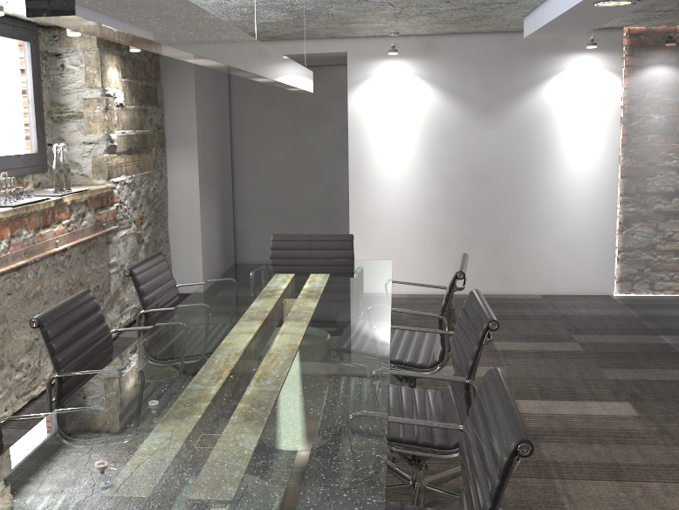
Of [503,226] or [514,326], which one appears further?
[503,226]

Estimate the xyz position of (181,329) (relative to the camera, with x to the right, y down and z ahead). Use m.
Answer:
(-0.60, 0.28, 2.90)

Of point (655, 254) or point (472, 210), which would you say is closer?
point (655, 254)

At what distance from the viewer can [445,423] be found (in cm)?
211

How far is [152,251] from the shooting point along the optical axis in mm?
6177

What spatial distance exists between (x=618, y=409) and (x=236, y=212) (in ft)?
16.0

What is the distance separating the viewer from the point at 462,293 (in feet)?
21.7

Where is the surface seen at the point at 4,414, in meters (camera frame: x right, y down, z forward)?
(-1.68, 0.80, 3.83)

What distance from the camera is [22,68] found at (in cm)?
481

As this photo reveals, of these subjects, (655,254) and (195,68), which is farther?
(195,68)

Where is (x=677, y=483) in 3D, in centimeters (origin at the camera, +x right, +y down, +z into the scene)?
(136, 92, 321)

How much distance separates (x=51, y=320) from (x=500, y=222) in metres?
4.51

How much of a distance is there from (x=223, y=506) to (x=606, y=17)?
374 centimetres

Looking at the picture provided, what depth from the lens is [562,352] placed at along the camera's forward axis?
4965mm

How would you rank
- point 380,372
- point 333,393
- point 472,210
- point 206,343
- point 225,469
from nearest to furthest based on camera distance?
point 225,469 < point 333,393 < point 380,372 < point 206,343 < point 472,210

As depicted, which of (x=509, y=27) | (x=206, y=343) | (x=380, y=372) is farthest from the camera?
(x=509, y=27)

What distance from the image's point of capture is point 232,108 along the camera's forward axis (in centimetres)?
783

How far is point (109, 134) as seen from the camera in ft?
17.3

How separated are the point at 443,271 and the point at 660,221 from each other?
1822mm

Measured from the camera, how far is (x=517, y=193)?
6.43 m

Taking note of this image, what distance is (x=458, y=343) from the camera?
2.81 meters

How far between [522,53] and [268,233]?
10.4 feet

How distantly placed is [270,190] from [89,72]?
3.04 meters
